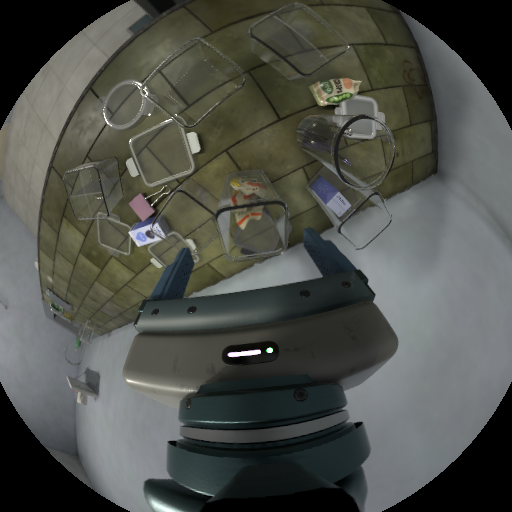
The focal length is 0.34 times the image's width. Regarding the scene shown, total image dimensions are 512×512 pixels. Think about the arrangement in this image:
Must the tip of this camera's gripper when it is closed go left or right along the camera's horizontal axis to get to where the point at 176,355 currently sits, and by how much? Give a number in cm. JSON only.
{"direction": "left", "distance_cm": 2.0}

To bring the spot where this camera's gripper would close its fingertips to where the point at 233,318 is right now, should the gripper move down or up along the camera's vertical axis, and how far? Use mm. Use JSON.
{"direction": "down", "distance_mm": 34}

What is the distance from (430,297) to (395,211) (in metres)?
0.230

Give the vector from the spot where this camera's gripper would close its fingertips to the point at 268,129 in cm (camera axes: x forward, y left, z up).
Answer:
(7.2, -3.0, 20.4)

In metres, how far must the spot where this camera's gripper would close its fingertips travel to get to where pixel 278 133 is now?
0.220

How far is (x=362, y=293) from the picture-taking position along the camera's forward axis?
0.064m

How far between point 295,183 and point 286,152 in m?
0.067

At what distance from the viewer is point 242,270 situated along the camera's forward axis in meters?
0.482

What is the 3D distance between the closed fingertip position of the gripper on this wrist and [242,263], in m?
0.301

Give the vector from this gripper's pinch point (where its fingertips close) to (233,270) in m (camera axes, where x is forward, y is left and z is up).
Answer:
(0.314, 0.054, -0.050)

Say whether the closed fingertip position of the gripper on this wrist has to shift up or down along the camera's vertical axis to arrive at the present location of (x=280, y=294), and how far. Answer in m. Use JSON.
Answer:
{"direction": "down", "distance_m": 0.026}

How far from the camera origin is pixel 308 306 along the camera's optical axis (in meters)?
0.065

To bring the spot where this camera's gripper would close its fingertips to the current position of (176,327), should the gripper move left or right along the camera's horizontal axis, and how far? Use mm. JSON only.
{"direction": "left", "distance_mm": 25}

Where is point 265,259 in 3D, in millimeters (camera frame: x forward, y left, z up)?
(460, -25, -9)

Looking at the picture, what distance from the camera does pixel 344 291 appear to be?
0.068 m

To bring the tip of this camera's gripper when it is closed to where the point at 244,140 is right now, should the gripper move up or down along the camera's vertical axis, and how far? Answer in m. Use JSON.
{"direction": "up", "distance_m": 0.187}

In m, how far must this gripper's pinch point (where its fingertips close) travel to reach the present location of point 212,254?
0.281

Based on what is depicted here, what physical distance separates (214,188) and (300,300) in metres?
0.295

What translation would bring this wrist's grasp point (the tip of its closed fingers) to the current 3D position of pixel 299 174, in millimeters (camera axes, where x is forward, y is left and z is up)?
(138, -93, 149)

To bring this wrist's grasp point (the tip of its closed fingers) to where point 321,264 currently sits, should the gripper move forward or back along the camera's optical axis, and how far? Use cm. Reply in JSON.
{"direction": "back", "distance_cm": 3.8}
